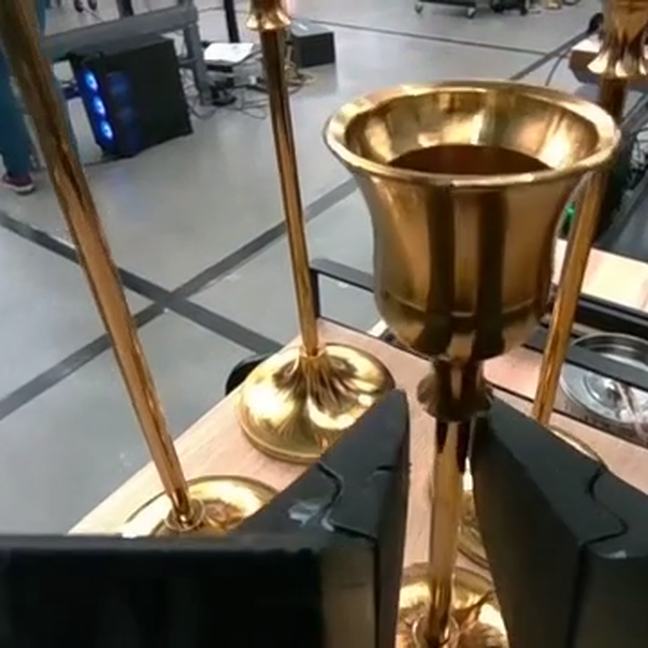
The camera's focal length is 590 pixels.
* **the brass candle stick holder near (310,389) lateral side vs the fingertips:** Left.
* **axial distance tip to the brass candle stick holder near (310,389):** 5 inches.
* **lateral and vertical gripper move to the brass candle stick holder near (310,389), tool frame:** Left: 2 inches, down: 2 inches.
